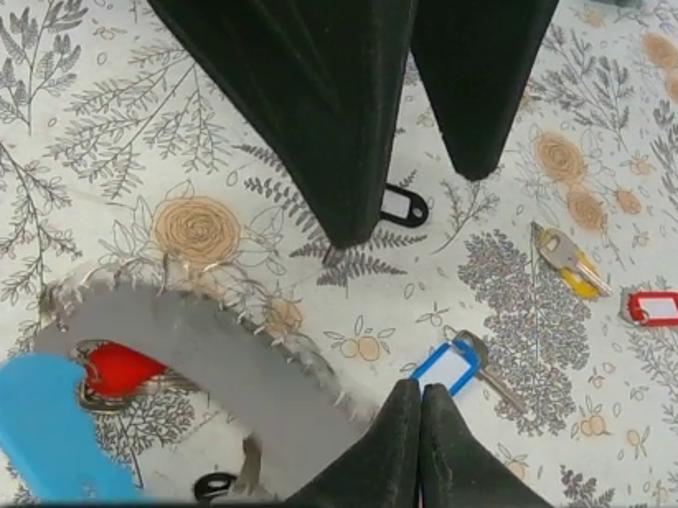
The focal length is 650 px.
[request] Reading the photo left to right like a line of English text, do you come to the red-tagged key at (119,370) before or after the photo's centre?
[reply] Before
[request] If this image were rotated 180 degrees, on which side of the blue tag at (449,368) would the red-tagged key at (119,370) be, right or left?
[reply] Right
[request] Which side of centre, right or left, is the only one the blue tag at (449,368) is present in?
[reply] Right
